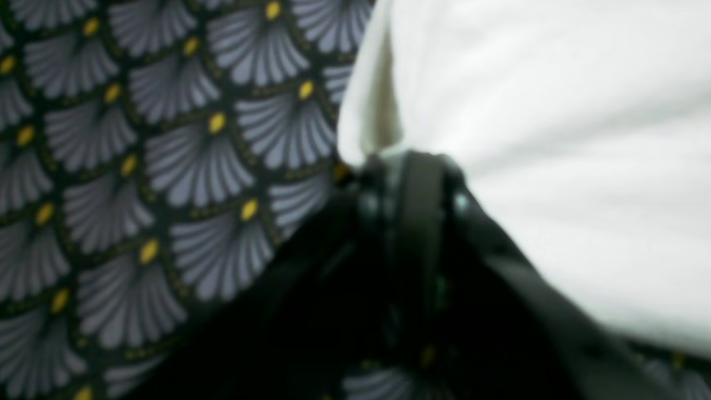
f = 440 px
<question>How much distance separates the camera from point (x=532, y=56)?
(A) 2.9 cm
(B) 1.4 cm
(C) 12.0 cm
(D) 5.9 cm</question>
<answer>(C) 12.0 cm</answer>
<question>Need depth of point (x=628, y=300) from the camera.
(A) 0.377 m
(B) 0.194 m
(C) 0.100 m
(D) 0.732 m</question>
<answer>(C) 0.100 m</answer>
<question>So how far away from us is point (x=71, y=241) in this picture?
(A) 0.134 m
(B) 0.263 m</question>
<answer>(A) 0.134 m</answer>
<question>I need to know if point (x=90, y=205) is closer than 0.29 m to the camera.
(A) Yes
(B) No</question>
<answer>(A) Yes</answer>
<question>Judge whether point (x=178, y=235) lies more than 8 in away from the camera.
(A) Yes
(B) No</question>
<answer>(B) No</answer>
